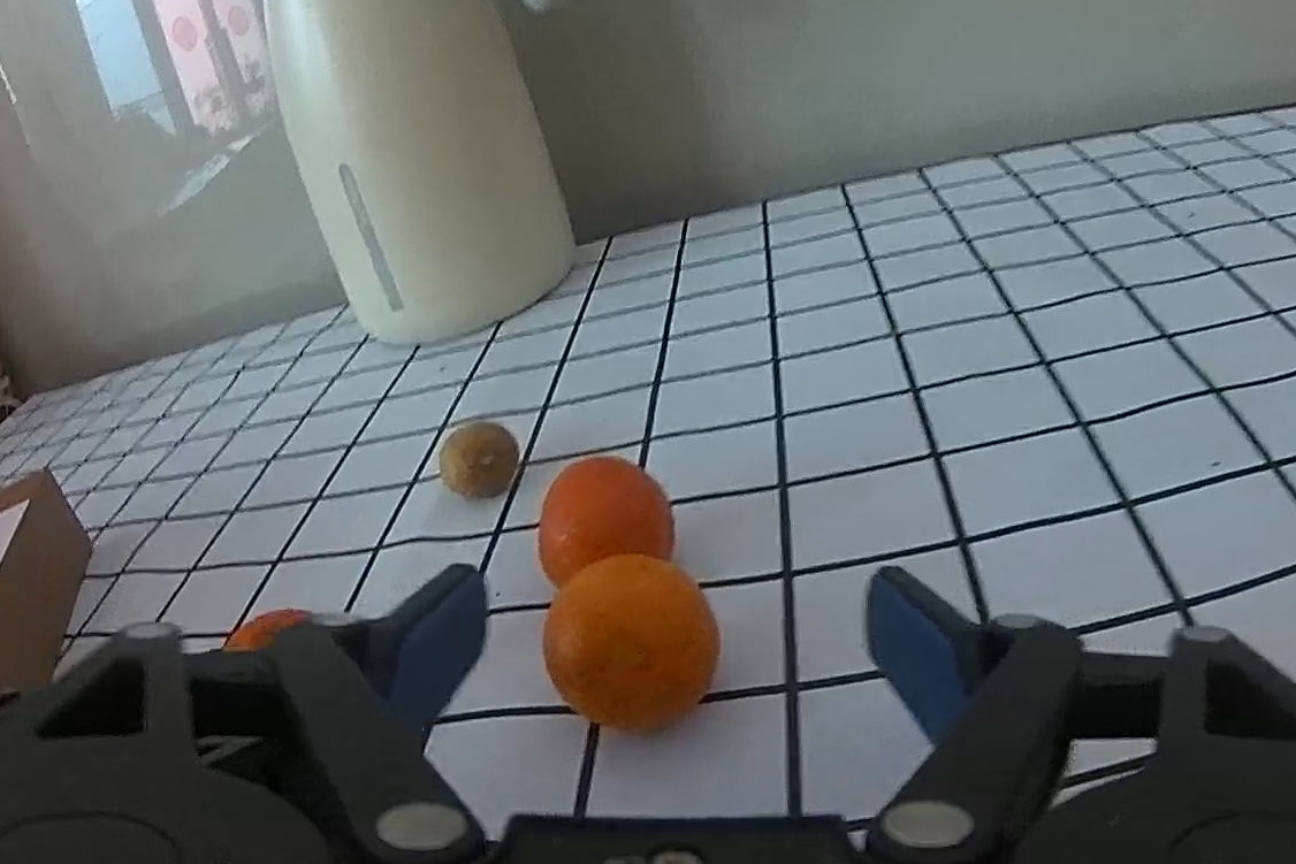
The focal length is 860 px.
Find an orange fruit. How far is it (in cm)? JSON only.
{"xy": [631, 633], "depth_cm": 17.3}
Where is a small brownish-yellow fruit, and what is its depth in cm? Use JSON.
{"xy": [478, 457], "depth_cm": 28.2}
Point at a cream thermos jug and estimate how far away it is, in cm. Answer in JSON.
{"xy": [401, 93], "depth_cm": 38.0}
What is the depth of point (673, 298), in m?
0.403
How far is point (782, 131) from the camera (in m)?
0.504
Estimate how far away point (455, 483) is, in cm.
28.4
